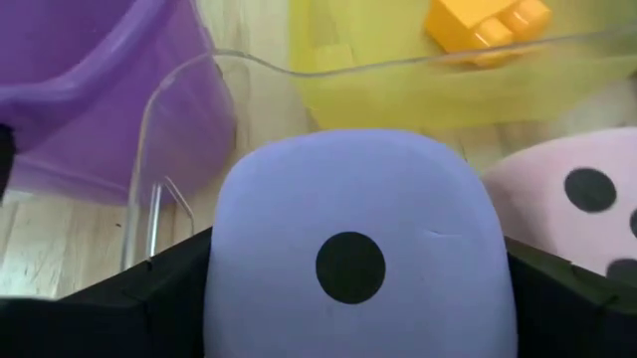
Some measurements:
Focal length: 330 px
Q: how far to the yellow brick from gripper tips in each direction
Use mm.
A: Right by 100 mm / up by 80 mm / forward by 136 mm
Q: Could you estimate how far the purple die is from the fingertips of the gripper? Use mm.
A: 35 mm
